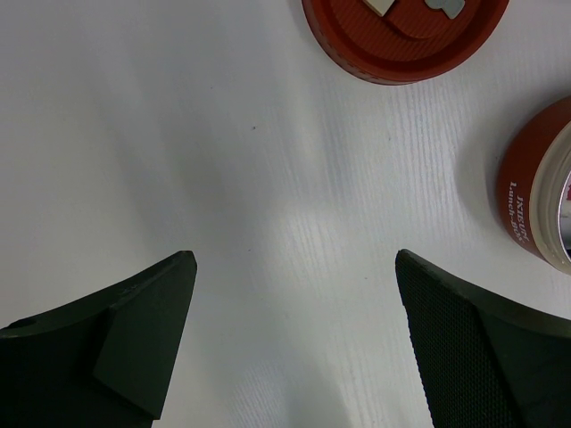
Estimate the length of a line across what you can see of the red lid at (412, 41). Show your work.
Physical span ≈ 9.2 cm
Edge pixels: (318, 41), (484, 41)
Span in pixels = 484 - 318 = 166 px
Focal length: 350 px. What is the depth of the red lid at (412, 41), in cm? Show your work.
Depth = focal length * physical span / span in pixels = 350 * 9.2 / 166 = 19.4 cm
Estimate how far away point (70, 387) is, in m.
0.070
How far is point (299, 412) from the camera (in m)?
0.280
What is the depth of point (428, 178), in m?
0.232
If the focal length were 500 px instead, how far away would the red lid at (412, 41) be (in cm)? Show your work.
Depth = focal length * physical span / span in pixels = 500 * 9.2 / 166 = 27.7 cm
